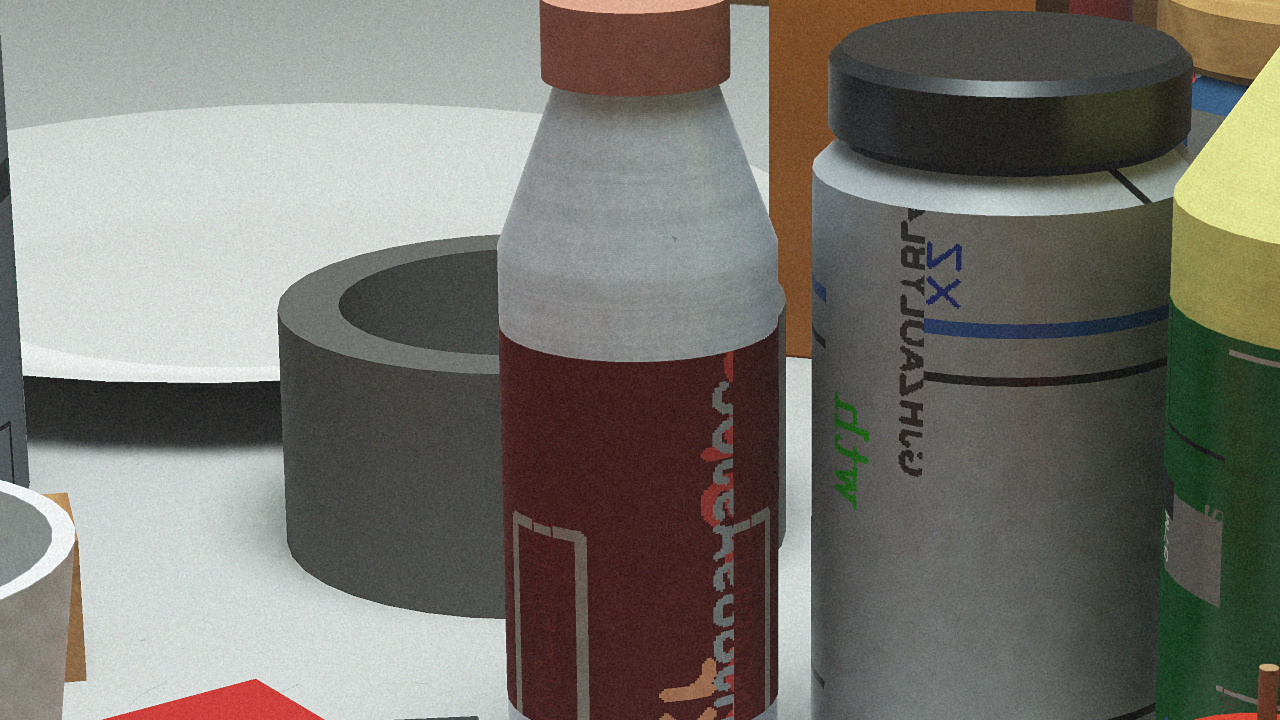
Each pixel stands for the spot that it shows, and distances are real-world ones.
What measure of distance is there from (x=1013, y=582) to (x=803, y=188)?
25.9 centimetres

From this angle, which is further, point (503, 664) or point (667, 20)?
point (503, 664)

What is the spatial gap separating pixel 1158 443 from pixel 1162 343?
17 mm

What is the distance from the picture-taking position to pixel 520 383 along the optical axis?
1.863ft

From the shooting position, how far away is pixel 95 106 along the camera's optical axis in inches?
42.56

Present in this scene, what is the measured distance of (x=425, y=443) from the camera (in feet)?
2.173

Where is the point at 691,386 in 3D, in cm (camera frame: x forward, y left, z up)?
(55.9, -0.8, -0.4)

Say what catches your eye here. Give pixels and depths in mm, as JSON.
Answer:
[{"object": "jar", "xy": [992, 366], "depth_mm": 555}]

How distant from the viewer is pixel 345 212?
94.1 centimetres

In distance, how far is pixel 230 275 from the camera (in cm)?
88.4

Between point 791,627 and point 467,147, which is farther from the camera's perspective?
point 467,147

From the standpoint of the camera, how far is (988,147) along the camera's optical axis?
54.8 cm

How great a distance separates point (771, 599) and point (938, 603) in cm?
3.0

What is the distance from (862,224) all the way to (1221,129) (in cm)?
6.1

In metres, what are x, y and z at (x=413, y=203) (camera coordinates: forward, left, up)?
(0.948, 0.060, 0.042)

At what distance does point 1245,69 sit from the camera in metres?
0.671

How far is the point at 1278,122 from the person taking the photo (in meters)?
0.515

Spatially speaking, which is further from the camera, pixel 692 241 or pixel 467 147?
pixel 467 147
